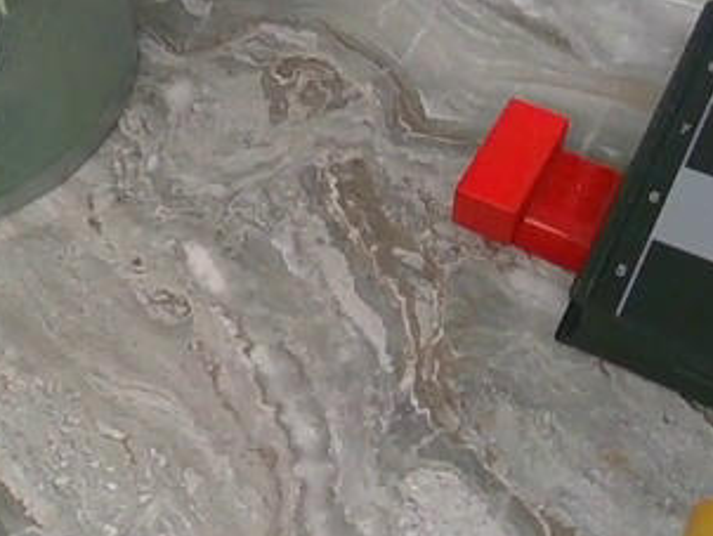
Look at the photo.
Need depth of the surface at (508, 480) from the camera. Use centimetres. Around 39.3 centimeters.
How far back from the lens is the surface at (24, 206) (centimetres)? Around 46.1 centimeters.
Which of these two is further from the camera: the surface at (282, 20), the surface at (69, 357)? The surface at (282, 20).
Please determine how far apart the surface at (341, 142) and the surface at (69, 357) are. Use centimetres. Around 17.4 centimeters.
